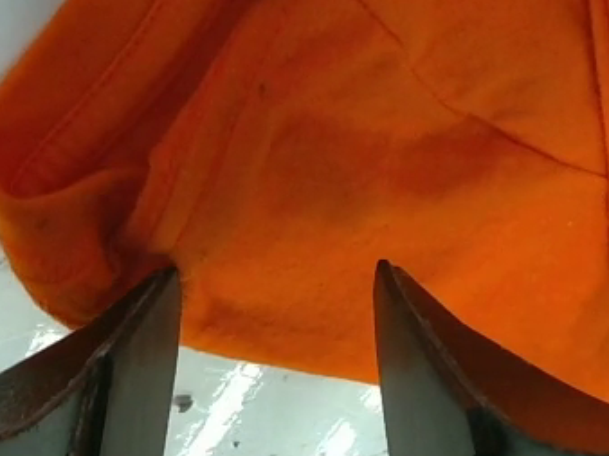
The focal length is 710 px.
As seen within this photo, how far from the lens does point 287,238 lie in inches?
6.09

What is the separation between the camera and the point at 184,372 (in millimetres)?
180

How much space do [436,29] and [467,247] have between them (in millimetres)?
58

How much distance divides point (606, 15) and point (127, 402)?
12.4 cm

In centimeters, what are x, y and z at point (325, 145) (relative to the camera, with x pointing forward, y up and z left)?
(14.7, 1.7, -0.4)

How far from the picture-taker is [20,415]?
0.075m

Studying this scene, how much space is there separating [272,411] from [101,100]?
0.359 feet

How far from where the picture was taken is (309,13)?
12.7 cm

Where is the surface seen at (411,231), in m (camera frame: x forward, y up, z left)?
(0.165, -0.001, -0.025)

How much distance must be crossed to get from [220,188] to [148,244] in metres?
0.018

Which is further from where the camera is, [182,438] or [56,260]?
[182,438]

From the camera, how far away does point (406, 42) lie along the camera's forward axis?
13.7cm

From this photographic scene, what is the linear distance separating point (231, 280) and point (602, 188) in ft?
0.313

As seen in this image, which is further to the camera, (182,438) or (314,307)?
(182,438)

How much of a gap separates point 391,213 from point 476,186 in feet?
0.070

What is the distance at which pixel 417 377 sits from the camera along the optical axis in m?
0.102

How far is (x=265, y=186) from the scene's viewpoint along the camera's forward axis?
5.75 inches

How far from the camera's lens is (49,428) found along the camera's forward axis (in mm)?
70

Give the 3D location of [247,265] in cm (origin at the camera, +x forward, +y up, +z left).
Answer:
(15.6, -0.8, 1.3)

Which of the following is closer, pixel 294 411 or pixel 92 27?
pixel 92 27

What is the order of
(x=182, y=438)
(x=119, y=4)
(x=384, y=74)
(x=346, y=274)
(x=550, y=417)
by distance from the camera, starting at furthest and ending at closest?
(x=182, y=438), (x=346, y=274), (x=384, y=74), (x=119, y=4), (x=550, y=417)

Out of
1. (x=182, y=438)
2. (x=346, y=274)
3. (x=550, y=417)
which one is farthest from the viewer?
(x=182, y=438)

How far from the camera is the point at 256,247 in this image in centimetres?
15.3
